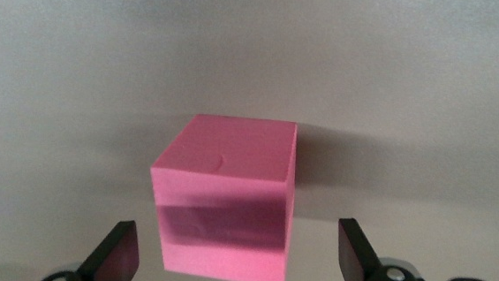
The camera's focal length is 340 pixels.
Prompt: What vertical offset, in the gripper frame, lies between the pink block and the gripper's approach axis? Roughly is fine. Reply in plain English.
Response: Move 28mm up.

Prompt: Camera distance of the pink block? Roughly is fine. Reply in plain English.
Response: The pink block sits about 144mm away.

